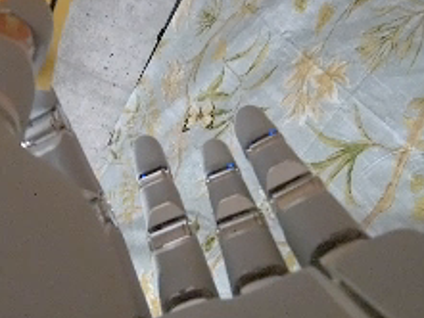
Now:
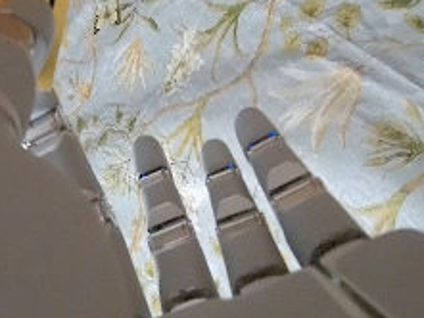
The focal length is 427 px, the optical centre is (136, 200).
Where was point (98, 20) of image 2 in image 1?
[189, 119]
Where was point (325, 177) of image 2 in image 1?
out of view
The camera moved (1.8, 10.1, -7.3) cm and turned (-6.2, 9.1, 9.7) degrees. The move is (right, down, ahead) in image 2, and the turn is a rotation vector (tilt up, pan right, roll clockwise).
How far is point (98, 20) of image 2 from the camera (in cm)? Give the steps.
Same point in image 1: (189, 119)
Lens distortion: small, but non-square pixels can throw off triangulation
Depth: about 83.4 cm
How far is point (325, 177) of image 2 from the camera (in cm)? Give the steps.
Same point in image 1: out of view, so can't triangulate
Depth: about 48.7 cm
